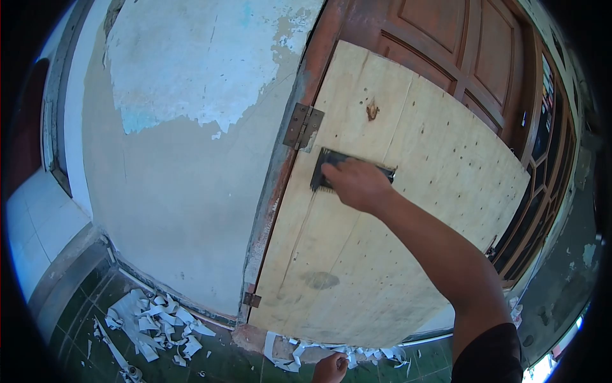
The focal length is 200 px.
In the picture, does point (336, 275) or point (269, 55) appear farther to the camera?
point (336, 275)

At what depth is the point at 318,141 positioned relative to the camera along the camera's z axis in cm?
41.3

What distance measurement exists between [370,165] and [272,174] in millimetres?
222

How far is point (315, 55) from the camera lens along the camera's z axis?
331mm

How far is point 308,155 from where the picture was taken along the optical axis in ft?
1.40

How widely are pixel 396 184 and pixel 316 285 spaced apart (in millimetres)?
396

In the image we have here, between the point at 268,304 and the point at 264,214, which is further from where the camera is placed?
the point at 268,304

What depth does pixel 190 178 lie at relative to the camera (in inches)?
16.64

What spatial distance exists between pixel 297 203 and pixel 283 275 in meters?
0.26

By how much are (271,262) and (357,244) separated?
10.32 inches

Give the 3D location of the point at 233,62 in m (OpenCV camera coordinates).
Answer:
(-0.153, -0.272, 0.318)

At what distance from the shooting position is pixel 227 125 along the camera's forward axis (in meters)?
0.38

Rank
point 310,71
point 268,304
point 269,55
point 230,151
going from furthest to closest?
point 268,304, point 230,151, point 310,71, point 269,55

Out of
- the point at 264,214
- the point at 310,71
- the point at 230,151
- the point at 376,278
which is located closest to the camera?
the point at 310,71

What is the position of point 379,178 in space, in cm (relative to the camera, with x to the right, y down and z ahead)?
(12.8, -2.8, 33.3)

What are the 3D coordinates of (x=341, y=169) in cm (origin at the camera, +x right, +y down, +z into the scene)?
(6.1, -4.5, 35.2)

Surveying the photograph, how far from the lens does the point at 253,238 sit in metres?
0.53

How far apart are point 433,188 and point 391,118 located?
0.691 feet

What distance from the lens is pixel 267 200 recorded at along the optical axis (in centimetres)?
47.6

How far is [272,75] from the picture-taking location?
1.097 feet

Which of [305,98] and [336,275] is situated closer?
[305,98]

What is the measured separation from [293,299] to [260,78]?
2.208 feet

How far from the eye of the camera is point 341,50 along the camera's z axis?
12.92 inches
